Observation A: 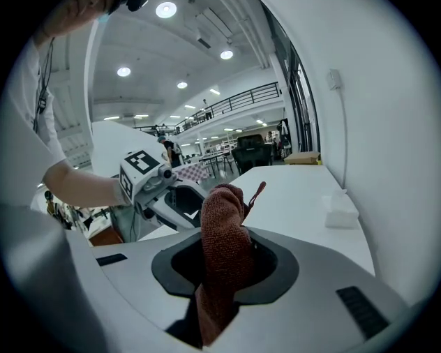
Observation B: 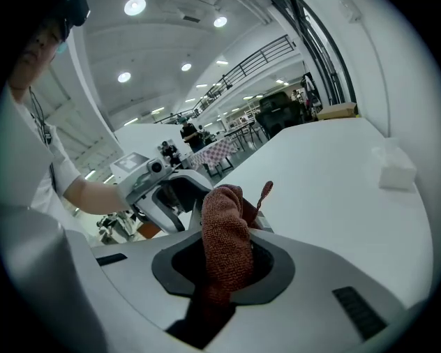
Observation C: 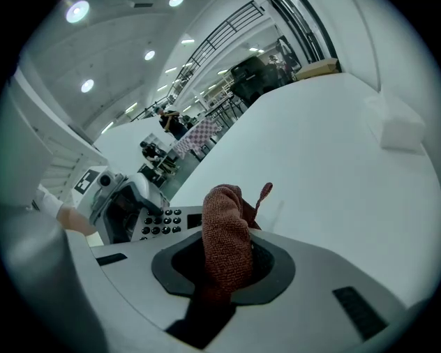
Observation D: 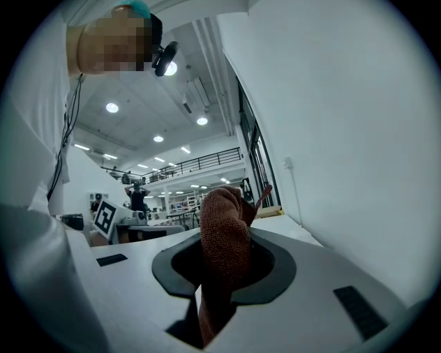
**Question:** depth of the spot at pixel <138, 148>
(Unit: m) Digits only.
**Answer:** 5.19

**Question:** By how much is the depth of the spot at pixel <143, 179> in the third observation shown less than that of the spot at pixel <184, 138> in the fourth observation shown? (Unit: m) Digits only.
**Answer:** 5.08

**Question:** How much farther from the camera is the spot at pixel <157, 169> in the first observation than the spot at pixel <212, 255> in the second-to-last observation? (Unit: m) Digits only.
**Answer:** 0.12

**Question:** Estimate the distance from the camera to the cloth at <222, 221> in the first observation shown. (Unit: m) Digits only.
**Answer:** 0.07

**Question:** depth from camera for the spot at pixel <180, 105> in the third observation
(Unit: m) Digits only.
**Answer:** 4.79

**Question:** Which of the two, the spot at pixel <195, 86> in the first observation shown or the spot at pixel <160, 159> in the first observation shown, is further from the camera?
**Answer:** spot at pixel <195, 86> in the first observation shown

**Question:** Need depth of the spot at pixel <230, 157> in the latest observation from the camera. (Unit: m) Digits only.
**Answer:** 5.36

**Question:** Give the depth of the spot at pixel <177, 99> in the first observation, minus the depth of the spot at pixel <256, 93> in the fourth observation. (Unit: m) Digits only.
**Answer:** 3.46

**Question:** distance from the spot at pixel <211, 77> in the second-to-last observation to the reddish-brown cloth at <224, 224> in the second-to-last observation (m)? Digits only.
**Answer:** 5.61

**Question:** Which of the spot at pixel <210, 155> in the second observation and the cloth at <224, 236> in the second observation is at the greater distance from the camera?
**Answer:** spot at pixel <210, 155> in the second observation

